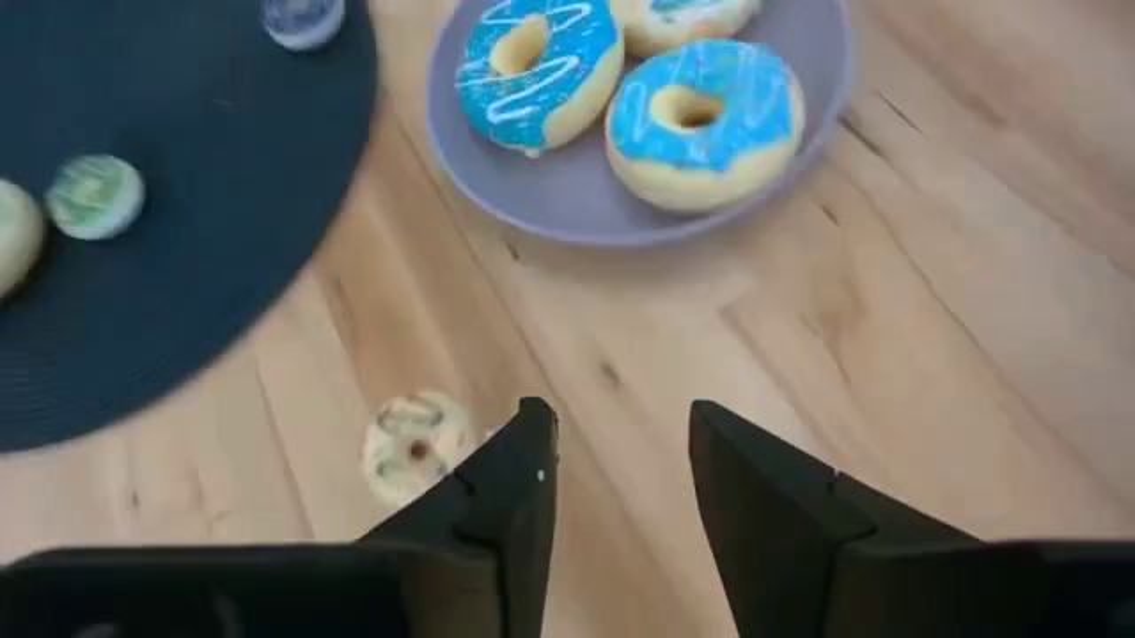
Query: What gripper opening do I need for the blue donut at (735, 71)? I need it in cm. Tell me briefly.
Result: 7 centimetres wide.
